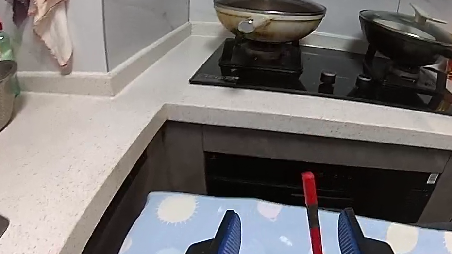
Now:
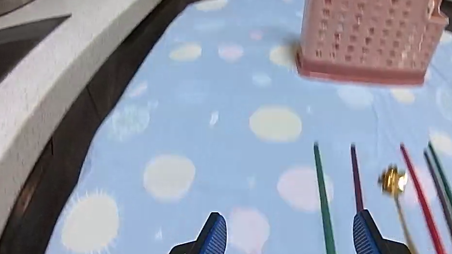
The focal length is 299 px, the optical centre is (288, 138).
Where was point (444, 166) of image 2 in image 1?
out of view
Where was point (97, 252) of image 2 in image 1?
out of view
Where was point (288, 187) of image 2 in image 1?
out of view
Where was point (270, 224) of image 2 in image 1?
out of view
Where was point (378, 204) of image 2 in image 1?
out of view
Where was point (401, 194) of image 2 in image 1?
out of view
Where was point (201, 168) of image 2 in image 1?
out of view
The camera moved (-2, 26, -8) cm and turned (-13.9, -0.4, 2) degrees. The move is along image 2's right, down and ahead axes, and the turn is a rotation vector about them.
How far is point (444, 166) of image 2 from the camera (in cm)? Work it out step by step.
Match in image 1: out of view, so can't triangulate
Depth by eye ≈ 28.7 cm
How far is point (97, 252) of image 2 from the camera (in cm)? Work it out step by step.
Match in image 1: out of view, so can't triangulate
Depth by eye ≈ 19.1 cm
